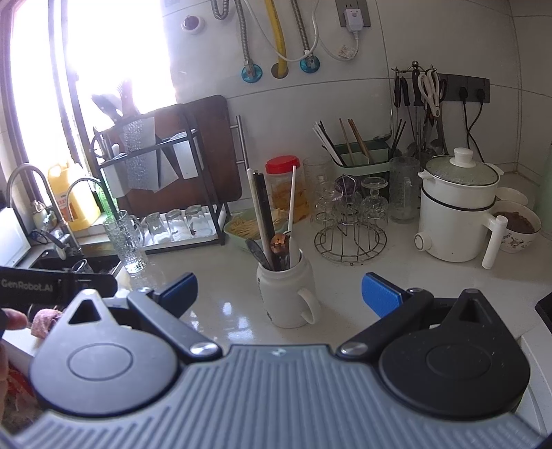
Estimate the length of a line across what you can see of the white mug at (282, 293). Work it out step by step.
True size ≈ 8.5 cm
Edge pixels: (262, 300), (314, 285)
Size in the image = √((314 - 262)² + (300 - 285)²) = 54 px
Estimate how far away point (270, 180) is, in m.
0.680
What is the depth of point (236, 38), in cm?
57.0
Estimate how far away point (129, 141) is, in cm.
54.0
